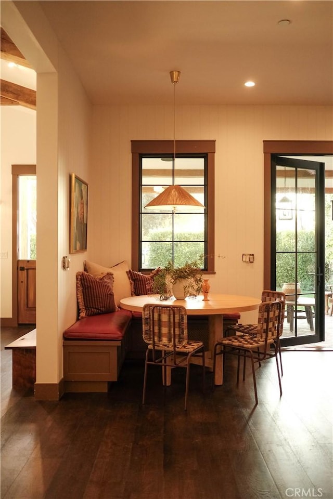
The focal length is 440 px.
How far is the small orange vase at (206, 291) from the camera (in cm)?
438.3
